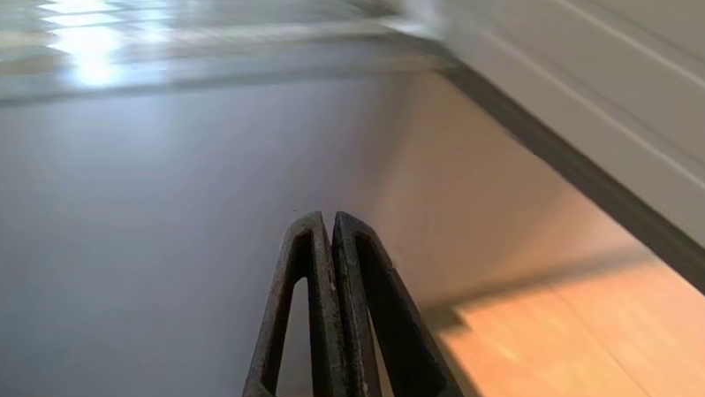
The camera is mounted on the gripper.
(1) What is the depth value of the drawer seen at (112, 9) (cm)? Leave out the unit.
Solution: 54.3
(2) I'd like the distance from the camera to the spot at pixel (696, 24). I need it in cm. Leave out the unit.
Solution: 38.1
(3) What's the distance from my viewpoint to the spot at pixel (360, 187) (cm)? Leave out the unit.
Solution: 77.6
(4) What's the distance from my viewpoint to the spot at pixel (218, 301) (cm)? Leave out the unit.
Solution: 79.7
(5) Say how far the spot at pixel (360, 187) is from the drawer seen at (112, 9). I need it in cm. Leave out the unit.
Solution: 37.5
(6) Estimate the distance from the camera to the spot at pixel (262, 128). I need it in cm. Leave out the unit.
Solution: 64.5
